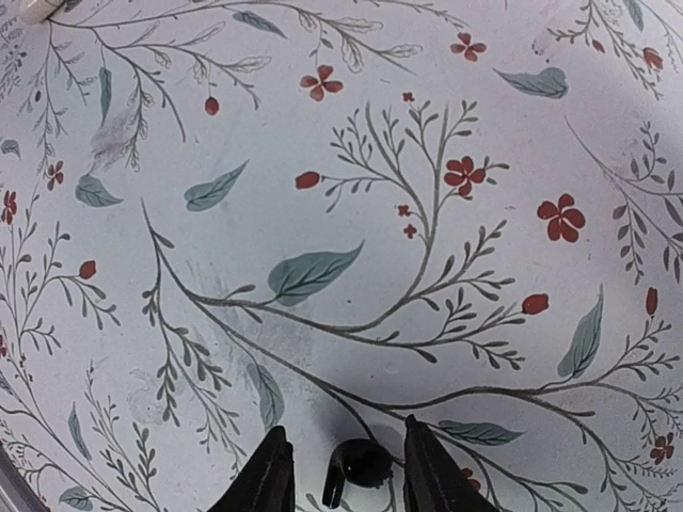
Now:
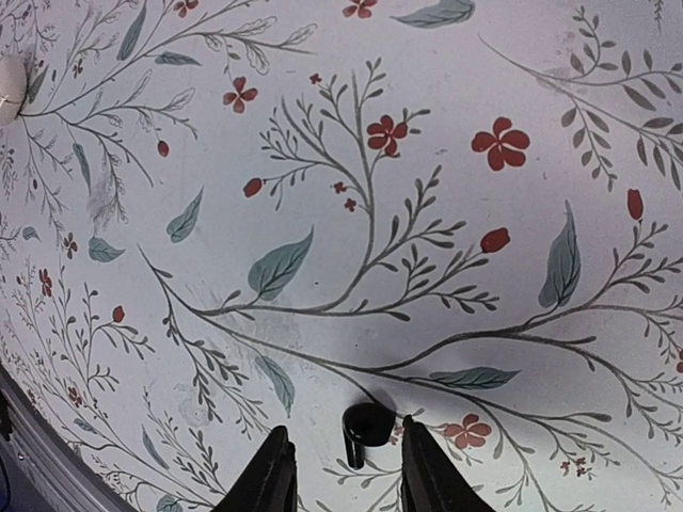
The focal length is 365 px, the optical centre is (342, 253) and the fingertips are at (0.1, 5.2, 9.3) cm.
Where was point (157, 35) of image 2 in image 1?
out of view
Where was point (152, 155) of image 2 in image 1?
[195, 108]
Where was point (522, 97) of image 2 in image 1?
[587, 182]
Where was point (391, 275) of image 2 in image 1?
[430, 313]
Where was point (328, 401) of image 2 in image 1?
[319, 430]
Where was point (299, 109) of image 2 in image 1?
[383, 119]
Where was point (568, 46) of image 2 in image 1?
[632, 151]
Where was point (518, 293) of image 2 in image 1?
[542, 358]
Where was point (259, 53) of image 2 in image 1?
[355, 51]
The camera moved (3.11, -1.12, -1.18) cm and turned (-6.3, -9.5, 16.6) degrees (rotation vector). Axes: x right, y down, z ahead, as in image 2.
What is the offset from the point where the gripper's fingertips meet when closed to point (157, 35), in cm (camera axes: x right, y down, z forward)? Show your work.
Match in image 1: out of view, so can't triangulate
Depth ≈ 13.3 cm
Right of the camera ≈ -8.6 cm
Down from the camera ≈ -10.1 cm
Offset = (right, down, depth) - fingertips = (-8.6, -10.1, 13.3) - (0.1, 5.2, 9.3) = (-8.7, -15.3, 4.0) cm
Between the fingers? no
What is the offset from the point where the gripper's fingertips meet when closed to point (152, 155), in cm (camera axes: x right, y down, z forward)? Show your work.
Match in image 1: (195, 108)
Lens distortion: too large to triangulate
Depth ≈ 13.8 cm
Right of the camera ≈ -8.2 cm
Down from the camera ≈ -4.2 cm
Offset = (right, down, depth) - fingertips = (-8.2, -4.2, 13.8) - (0.1, 5.2, 9.3) = (-8.3, -9.4, 4.5) cm
Between the fingers? no
